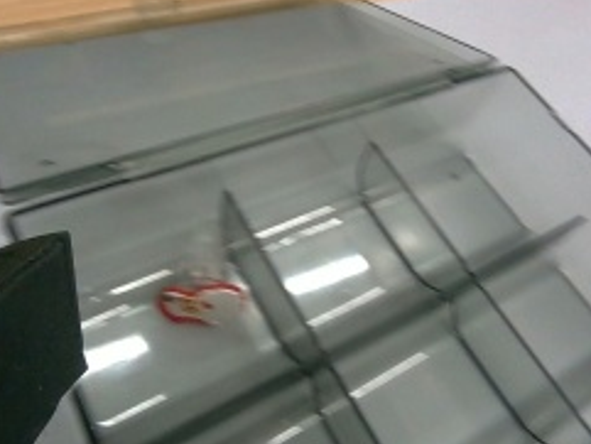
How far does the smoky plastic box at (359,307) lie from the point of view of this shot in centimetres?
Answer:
around 18.0 cm
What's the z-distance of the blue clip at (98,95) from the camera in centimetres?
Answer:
I don't see a blue clip.
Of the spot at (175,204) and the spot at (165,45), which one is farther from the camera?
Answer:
the spot at (165,45)
